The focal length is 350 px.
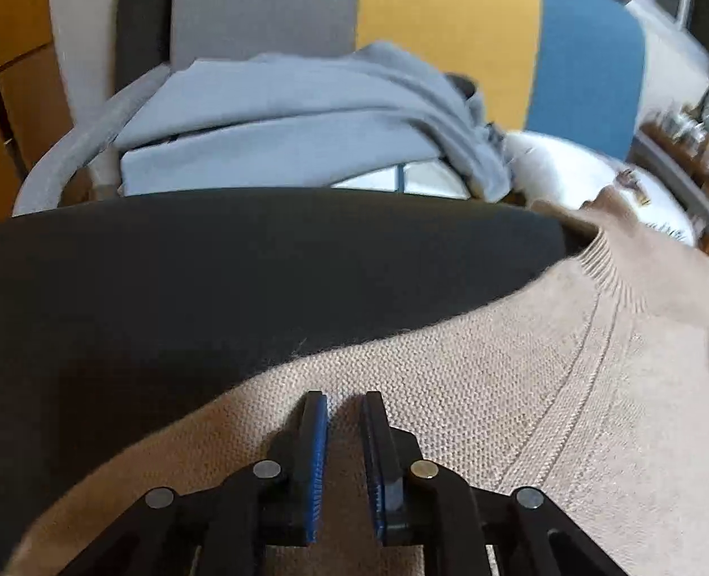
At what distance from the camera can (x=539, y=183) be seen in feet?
1.733

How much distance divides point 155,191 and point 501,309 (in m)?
0.402

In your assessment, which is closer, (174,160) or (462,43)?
(174,160)

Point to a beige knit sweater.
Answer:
(545, 424)

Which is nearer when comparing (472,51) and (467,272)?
(467,272)

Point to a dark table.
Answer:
(178, 283)

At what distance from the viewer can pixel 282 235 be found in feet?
0.634

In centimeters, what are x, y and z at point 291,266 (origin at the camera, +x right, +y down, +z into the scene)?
(-3.3, -1.1, 17.8)

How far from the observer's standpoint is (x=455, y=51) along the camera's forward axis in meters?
0.561

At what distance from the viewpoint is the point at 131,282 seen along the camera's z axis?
16.6cm

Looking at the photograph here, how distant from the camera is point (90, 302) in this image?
0.155 m

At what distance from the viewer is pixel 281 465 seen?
77 millimetres

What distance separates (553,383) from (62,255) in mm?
306

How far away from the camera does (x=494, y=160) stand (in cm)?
55.1

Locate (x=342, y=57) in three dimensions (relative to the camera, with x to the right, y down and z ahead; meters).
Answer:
(-0.018, -0.448, 0.567)

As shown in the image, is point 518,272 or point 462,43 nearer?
point 518,272

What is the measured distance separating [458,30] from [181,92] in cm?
52.9

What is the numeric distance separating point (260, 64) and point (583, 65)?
0.705 meters

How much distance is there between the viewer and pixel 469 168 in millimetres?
502
